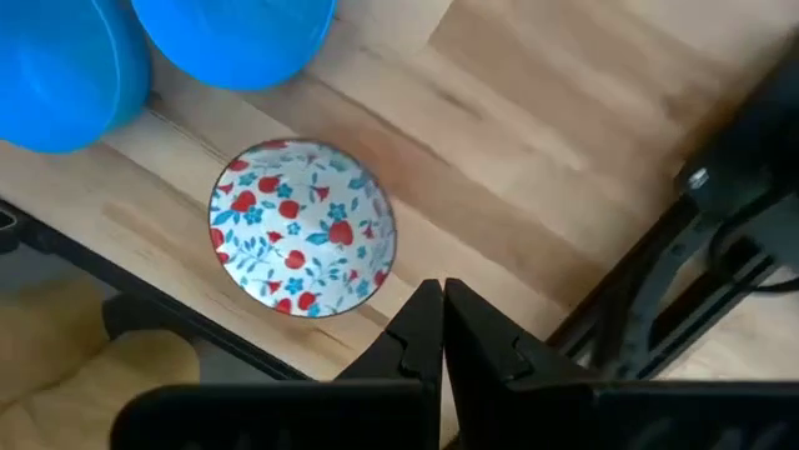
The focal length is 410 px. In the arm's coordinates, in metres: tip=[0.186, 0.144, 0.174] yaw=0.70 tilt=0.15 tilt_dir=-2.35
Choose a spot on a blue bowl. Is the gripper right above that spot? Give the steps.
Blue bowl: pixel (242, 43)
Where the gripper would land: (463, 154)
Error right in the image ~ -0.148 m
Error up in the image ~ 0.074 m
Image right, in the arm's axes = (cos(yaw), sin(yaw)) = (cos(0.70), sin(0.70)) = (0.765, 0.644)
Image up, in the arm's axes = (-sin(yaw), cos(yaw)) = (-0.644, 0.765)
Move = error right * image right + error up * image up = -0.148 * (0.765, 0.644) + 0.074 * (-0.644, 0.765) = (-0.161, -0.039) m
Target = tip + move = (0.186, 0.144) + (-0.161, -0.039) = (0.025, 0.105) m
Length of the move = sqrt((-0.161)**2 + (-0.039)**2) = 0.166 m
Lined up (within 0.02 m)? 0.166 >= 0.02, so no
